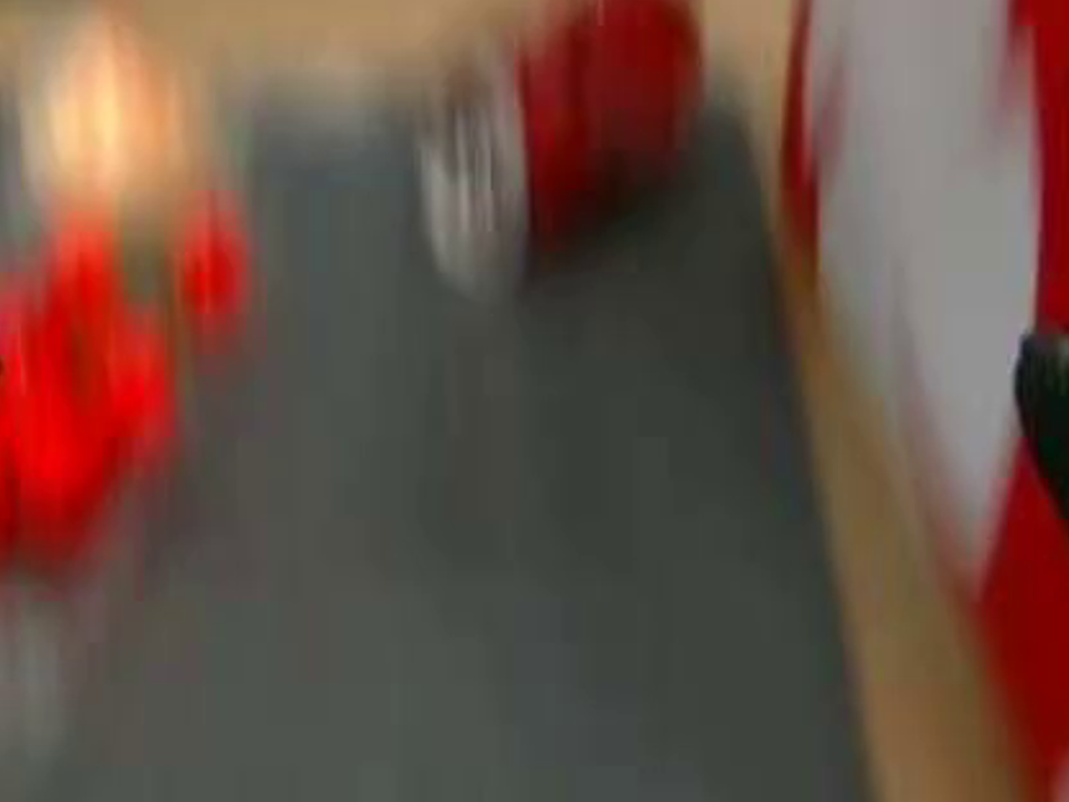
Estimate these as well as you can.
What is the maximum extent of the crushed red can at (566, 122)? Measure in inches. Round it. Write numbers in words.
five inches

